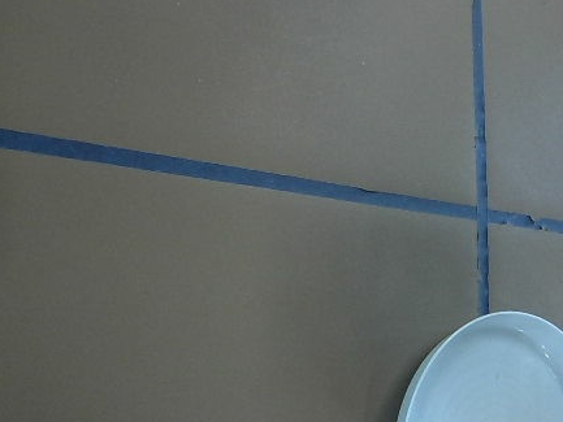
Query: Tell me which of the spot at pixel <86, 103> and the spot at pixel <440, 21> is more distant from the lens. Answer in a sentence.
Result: Ranking the spot at pixel <86, 103> and the spot at pixel <440, 21> by depth, the farther comes out as the spot at pixel <440, 21>.
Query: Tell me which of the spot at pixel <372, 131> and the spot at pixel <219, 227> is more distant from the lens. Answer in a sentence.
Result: Ranking the spot at pixel <372, 131> and the spot at pixel <219, 227> by depth, the farther comes out as the spot at pixel <372, 131>.
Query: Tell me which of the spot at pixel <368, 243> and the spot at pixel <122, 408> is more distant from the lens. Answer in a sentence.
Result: Ranking the spot at pixel <368, 243> and the spot at pixel <122, 408> by depth, the farther comes out as the spot at pixel <368, 243>.
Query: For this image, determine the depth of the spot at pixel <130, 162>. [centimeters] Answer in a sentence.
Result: The spot at pixel <130, 162> is at a depth of 32.8 cm.
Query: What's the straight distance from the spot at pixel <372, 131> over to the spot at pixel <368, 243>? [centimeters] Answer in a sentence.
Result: The segment joining the spot at pixel <372, 131> and the spot at pixel <368, 243> has a length of 7.5 cm.
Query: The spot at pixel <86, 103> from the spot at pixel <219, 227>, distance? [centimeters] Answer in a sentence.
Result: The actual distance between the spot at pixel <86, 103> and the spot at pixel <219, 227> is close to 9.8 cm.
